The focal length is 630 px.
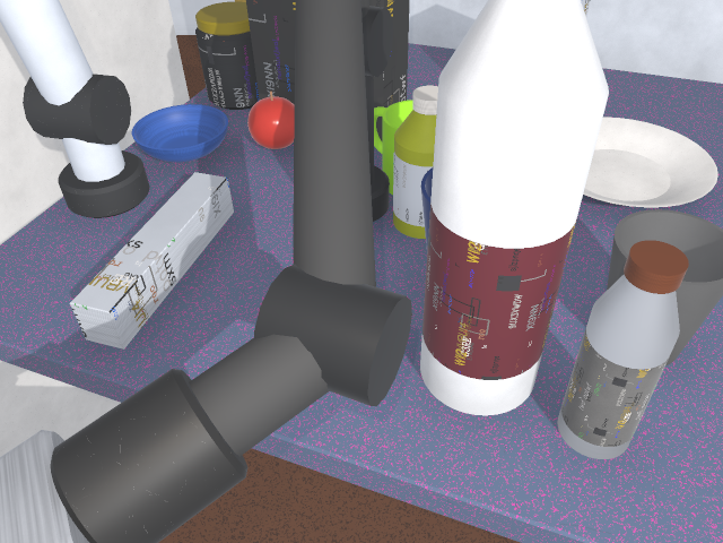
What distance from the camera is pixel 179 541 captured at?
3.717ft

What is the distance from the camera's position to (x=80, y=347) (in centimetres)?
50.9

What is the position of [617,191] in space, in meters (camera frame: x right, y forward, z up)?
(0.268, 0.655, 0.083)

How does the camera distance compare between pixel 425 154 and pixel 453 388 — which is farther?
pixel 425 154

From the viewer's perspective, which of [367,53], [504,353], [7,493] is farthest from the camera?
[367,53]

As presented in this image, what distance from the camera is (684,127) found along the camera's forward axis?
76.4 centimetres

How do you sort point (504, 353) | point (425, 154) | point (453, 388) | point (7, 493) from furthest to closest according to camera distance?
point (425, 154) > point (453, 388) > point (504, 353) > point (7, 493)

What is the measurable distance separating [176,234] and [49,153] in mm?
514

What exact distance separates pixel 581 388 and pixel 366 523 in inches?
33.77

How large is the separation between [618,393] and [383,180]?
32.4 centimetres

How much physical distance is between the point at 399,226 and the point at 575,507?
30.7 centimetres

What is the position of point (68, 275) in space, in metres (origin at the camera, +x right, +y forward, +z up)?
(-0.270, 0.577, -0.004)

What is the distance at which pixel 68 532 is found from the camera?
243 mm

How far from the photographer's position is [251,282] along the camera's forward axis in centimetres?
56.5

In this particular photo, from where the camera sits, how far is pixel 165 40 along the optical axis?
1.124 metres

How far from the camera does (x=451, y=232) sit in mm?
364

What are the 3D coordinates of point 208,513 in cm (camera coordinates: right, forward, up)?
(-28.7, 117.3, -45.2)

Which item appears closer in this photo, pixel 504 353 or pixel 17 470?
pixel 17 470

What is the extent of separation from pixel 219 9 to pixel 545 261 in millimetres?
600

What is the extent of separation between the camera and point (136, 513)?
0.841 feet

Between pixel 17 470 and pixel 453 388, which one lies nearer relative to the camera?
pixel 17 470

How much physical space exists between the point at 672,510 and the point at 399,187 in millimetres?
339

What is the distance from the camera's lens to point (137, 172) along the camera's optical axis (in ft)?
2.121
